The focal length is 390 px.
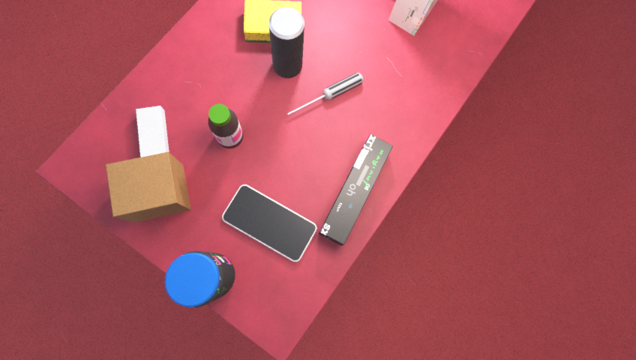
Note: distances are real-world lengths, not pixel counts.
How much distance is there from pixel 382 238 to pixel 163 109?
846 mm

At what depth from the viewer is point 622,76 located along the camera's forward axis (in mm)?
1482

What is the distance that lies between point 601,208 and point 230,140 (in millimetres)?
1362

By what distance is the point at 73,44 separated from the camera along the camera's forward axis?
1365 millimetres

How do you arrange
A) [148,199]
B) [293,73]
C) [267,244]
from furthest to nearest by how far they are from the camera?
[293,73] > [267,244] > [148,199]

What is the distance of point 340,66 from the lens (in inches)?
28.13

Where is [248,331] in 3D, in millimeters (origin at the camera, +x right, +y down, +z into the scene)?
(-108, 237, 611)

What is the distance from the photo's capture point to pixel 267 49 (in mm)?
712

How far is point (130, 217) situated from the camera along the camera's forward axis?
1.910 feet

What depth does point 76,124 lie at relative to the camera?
51.52 inches

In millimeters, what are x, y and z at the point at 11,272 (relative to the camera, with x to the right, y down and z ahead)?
(-940, 284, 1201)

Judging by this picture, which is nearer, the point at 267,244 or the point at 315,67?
the point at 267,244

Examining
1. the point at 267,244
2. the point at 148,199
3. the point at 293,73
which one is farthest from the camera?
the point at 293,73

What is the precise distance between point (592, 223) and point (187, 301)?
1410 millimetres

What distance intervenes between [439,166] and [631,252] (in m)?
0.72

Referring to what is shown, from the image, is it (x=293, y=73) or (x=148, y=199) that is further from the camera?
(x=293, y=73)

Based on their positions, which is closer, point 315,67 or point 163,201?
point 163,201

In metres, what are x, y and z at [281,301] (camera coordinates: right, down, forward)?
(-0.058, 0.194, 0.624)

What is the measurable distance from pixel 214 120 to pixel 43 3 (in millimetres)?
1282

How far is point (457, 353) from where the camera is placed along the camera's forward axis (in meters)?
1.24

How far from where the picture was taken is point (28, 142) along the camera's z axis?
4.220 ft

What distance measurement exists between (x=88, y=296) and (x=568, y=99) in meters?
1.77

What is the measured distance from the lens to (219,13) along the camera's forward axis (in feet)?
2.36
